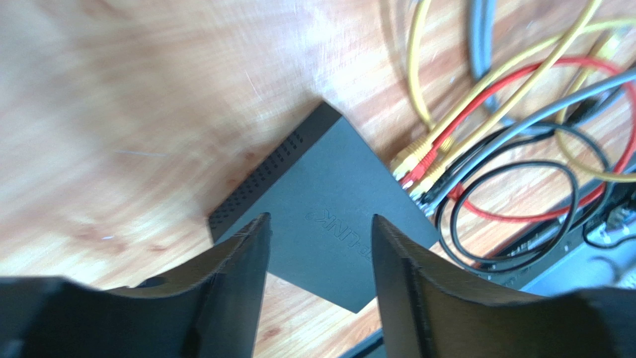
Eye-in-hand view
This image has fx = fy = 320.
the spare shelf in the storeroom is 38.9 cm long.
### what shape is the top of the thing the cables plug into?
roughly square with straight edges

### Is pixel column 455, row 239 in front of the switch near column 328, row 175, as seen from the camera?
no

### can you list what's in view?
there's a dark box with cables plugged into it, a wooden surface, a black gripper and something light blue at the edge.

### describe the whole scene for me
a gripper is held over a wooden surface where a dark box is lying. several colourful cables run from one side of the box towards the right. light is reflecting off the wood on the left.

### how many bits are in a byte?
eight bits

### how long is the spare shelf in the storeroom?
38.9 cm

